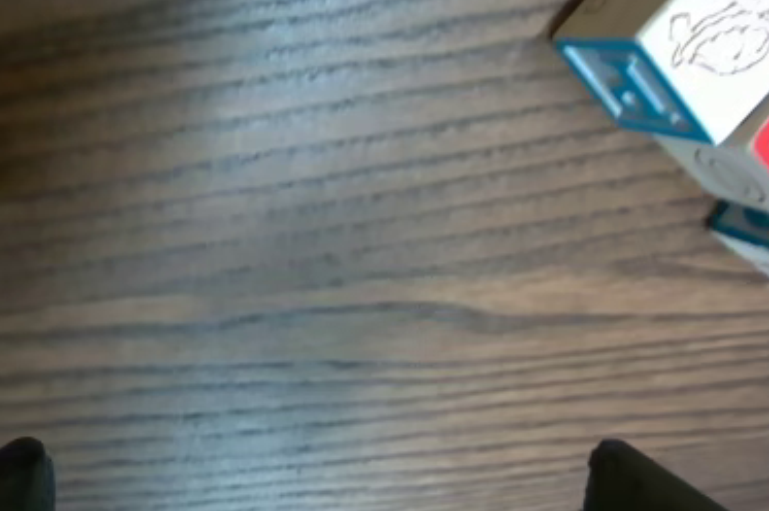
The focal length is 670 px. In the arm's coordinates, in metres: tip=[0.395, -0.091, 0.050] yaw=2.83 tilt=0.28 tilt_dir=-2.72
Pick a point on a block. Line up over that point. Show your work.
Block: at (697, 23)
Where the gripper would land: (248, 322)
Error right in the image ≈ 0.079 m
Error up in the image ≈ 0.065 m
Image right, in the arm's axes = (cos(yaw), sin(yaw)) = (cos(2.83), sin(2.83)) = (-0.952, 0.307)
Image up, in the arm's axes = (-sin(yaw), cos(yaw)) = (-0.307, -0.952)
Move = error right × image right + error up × image up = 0.079 × (-0.952, 0.307) + 0.065 × (-0.307, -0.952) = (-0.095, -0.038) m
Target = tip + move = (0.395, -0.091) + (-0.095, -0.038) = (0.300, -0.129) m
Distance to move = √((-0.095)² + (-0.038)²) = 0.102 m
Lined up before the move (within 0.02 m)? 0.102 ≥ 0.02, so no
